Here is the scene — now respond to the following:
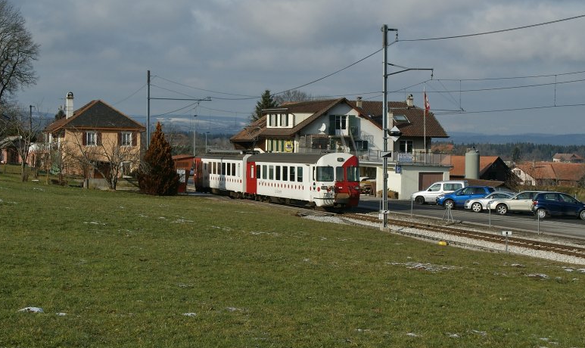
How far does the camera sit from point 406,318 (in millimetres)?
11691

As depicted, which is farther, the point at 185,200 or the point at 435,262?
the point at 185,200

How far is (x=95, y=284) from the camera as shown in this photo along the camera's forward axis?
1310cm

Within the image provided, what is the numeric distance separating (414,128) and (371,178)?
28.5ft

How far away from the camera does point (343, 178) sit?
125 ft

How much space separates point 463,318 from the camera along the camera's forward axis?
11.9 metres

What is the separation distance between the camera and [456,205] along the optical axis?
147ft

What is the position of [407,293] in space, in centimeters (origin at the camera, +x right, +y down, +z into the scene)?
(222, 232, 1386)

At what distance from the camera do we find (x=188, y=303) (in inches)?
470

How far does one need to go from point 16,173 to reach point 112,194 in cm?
1819

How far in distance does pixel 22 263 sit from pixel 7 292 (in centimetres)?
256

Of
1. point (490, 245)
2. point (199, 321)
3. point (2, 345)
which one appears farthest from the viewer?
point (490, 245)

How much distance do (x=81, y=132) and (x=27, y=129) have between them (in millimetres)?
10972

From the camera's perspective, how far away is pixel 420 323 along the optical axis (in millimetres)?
11326

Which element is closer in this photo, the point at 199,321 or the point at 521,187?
the point at 199,321

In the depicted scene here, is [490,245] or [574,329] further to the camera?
[490,245]

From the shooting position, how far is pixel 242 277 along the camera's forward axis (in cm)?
1471

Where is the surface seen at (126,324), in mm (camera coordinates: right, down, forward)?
(-2394, 2170, 10276)

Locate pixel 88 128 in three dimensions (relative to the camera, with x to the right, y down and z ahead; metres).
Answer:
(-18.50, -4.08, 64.23)

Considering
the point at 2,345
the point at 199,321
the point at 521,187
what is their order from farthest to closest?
the point at 521,187 → the point at 199,321 → the point at 2,345

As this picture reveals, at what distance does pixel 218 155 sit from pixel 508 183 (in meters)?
37.8

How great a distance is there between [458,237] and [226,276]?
15.3 m

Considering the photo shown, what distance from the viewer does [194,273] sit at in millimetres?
14818
